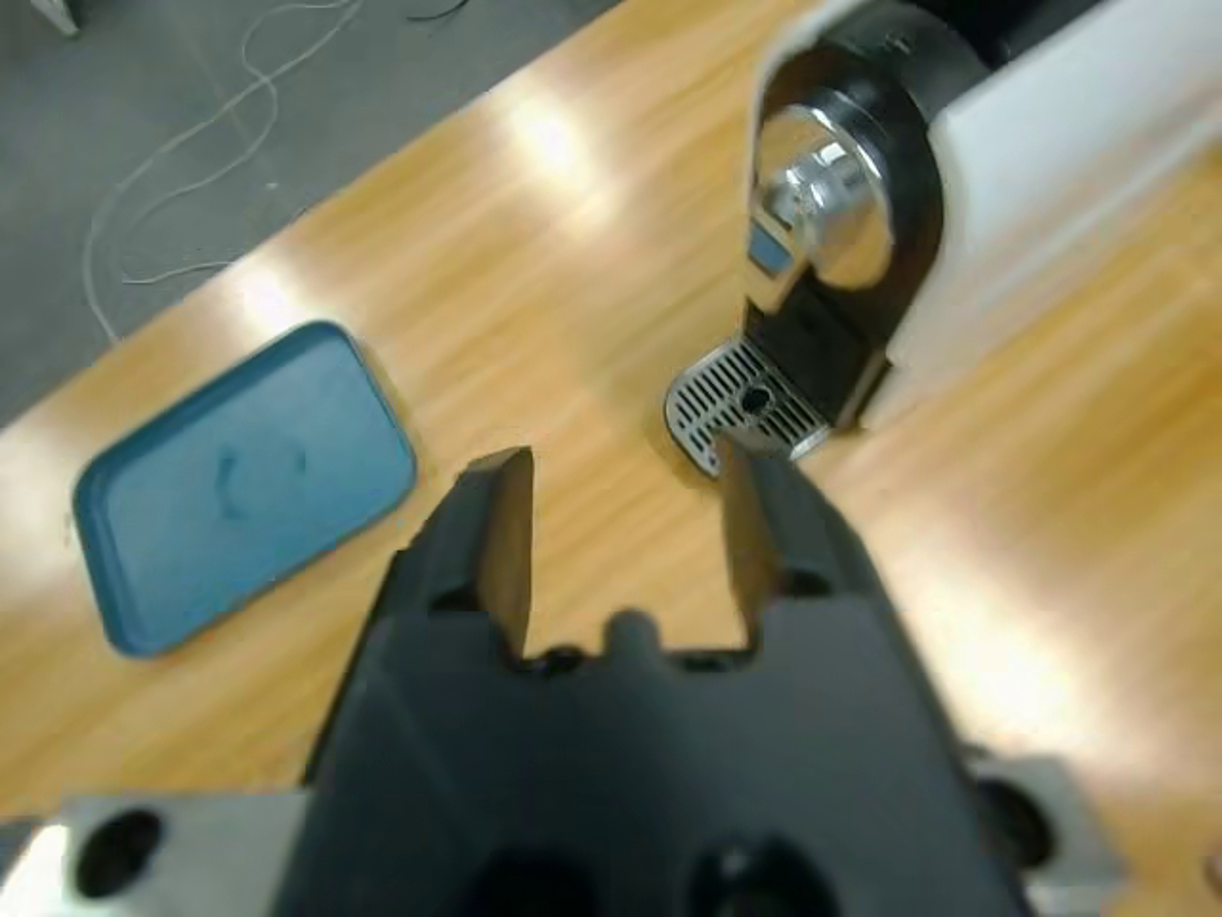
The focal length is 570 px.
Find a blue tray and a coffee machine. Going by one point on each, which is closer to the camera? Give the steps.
Blue tray: pixel (239, 490), depth ~ 39.9 cm
Coffee machine: pixel (917, 211), depth ~ 17.6 cm
Compare the depths: 17.6 < 39.9
Answer: coffee machine
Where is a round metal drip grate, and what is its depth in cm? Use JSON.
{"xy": [737, 407], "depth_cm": 33.9}
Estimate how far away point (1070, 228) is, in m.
0.215
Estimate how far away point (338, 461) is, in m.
0.394
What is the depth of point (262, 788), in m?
0.341
